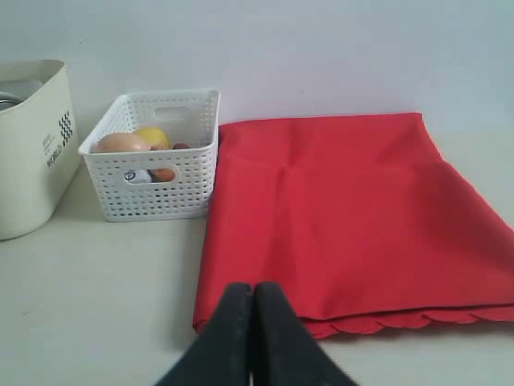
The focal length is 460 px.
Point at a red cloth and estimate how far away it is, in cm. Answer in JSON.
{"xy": [354, 207], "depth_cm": 51.7}
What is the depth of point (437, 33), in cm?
62.5
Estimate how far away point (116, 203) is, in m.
0.514
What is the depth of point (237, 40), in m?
0.626
